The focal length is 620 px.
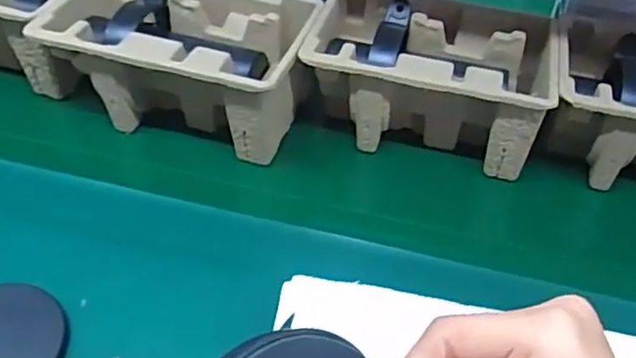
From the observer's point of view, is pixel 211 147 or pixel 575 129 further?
pixel 211 147

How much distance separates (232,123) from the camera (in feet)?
1.854

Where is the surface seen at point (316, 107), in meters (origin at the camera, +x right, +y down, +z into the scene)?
(-0.001, -0.077, 0.665)

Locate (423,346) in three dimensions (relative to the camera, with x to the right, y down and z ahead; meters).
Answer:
(0.039, 0.061, 0.230)

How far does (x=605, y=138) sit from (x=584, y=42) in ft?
0.394

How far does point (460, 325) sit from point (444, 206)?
1.301ft

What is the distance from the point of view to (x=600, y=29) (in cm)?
57.6

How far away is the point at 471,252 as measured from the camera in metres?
0.608

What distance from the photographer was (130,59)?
540mm

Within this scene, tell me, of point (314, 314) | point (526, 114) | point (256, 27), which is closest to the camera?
point (314, 314)

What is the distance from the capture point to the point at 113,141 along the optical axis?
25.02 inches

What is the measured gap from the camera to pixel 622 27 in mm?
566

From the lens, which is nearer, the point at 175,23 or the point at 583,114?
the point at 583,114

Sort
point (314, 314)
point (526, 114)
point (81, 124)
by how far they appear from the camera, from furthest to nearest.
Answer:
point (81, 124) → point (526, 114) → point (314, 314)

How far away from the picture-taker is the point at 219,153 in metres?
0.631

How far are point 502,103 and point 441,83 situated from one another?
0.184 ft

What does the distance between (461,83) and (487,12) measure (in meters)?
0.127

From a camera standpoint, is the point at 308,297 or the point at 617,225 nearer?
the point at 308,297

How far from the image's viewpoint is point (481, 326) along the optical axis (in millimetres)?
220

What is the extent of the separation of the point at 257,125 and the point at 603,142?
12.12 inches

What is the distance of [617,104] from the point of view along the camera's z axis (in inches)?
19.30

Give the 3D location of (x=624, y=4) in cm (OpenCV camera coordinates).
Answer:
(31.7, -18.0, 60.3)

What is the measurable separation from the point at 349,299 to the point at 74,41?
0.324m
